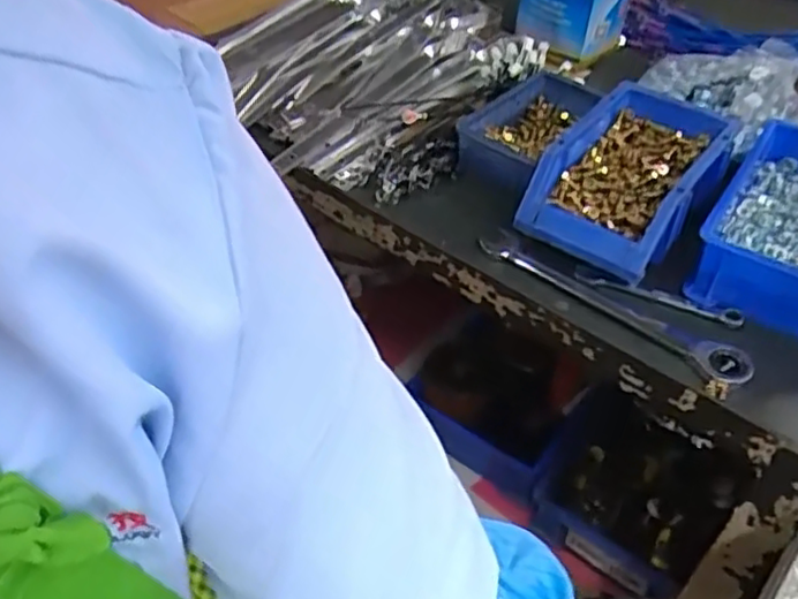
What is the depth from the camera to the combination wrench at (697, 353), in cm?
57.3
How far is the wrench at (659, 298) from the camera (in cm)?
58.0
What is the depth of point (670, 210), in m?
0.592
